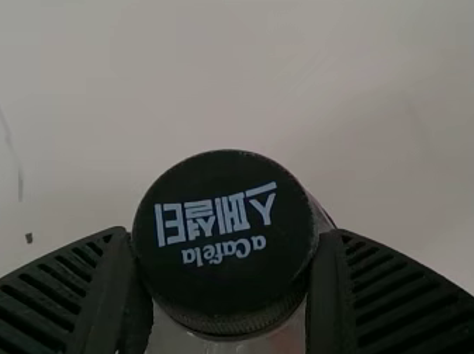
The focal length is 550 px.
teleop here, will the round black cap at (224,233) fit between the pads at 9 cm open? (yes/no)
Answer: Yes
